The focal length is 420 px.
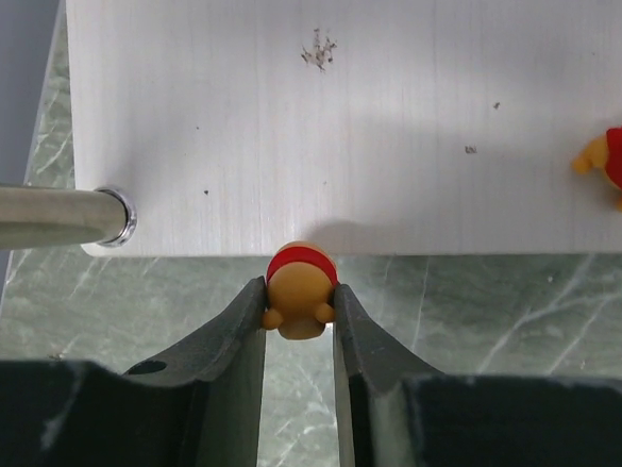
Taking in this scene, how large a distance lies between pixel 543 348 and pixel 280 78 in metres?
0.202

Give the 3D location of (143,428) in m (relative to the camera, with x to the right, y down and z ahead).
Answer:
(-0.019, 0.023, 0.048)

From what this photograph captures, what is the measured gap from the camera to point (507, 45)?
0.167 meters

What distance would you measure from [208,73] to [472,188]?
0.429 ft

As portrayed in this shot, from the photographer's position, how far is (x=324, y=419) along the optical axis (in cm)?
26.0

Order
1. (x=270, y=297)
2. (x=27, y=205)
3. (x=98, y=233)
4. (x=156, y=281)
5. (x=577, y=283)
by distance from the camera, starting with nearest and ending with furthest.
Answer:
(x=270, y=297)
(x=27, y=205)
(x=98, y=233)
(x=577, y=283)
(x=156, y=281)

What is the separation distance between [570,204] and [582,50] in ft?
0.200

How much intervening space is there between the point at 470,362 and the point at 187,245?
171 mm

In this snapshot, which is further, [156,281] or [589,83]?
[156,281]

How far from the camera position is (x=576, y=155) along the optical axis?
16.3cm

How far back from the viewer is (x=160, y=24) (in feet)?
0.659

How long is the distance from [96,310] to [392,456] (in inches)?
11.58

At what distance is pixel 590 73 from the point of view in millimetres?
160

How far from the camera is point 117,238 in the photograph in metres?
0.212

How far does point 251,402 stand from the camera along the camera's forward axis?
0.102 m

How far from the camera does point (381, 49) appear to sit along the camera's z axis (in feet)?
0.582

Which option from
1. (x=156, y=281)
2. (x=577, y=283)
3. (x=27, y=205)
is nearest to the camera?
(x=27, y=205)

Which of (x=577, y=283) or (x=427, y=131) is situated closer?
(x=427, y=131)

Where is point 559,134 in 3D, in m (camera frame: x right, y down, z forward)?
(0.100, -0.040, 0.164)

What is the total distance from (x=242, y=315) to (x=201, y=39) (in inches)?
5.87

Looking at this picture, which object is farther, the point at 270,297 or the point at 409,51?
the point at 409,51

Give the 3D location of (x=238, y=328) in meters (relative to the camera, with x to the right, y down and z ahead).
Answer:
(-0.016, 0.022, 0.095)

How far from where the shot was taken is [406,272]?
244 millimetres
